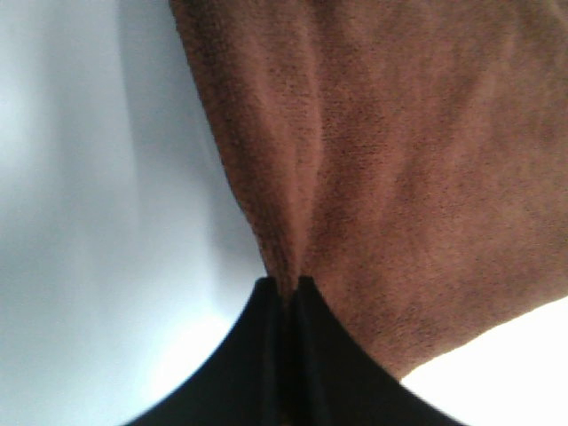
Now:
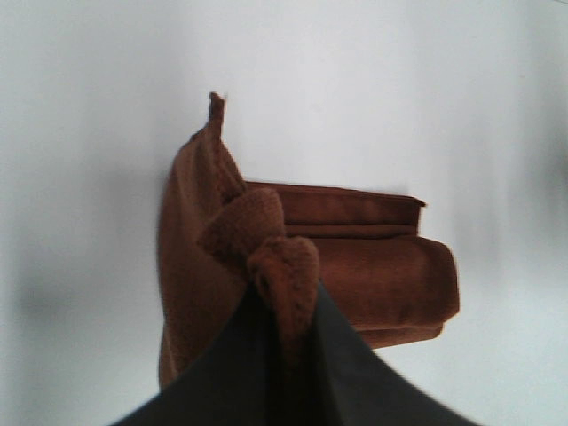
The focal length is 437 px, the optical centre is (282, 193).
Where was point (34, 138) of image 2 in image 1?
out of view
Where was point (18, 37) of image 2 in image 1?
out of view
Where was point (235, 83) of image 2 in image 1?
out of view
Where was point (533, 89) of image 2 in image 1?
out of view
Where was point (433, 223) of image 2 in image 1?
out of view
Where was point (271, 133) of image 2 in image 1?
out of view
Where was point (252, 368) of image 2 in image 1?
on the gripper
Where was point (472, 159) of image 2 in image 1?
out of view
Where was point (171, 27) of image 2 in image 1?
out of view
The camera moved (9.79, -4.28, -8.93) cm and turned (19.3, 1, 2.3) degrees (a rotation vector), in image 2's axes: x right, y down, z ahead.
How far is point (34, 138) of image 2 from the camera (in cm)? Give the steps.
Same point in image 1: out of view, so can't triangulate
Depth: about 24.0 cm
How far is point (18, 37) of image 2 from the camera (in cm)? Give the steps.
Same point in image 1: out of view, so can't triangulate
Depth: about 24.1 cm
